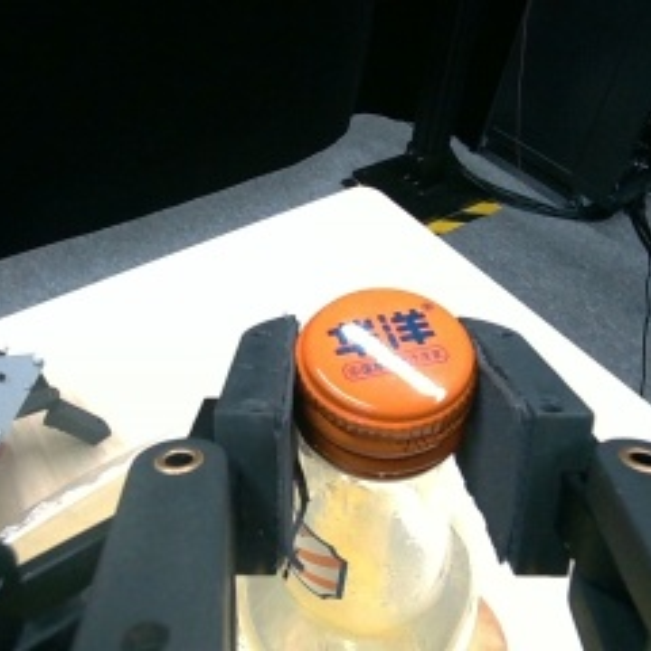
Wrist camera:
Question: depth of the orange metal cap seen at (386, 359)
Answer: Approx. 8.7 cm

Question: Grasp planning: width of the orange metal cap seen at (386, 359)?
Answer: Approx. 2.5 cm

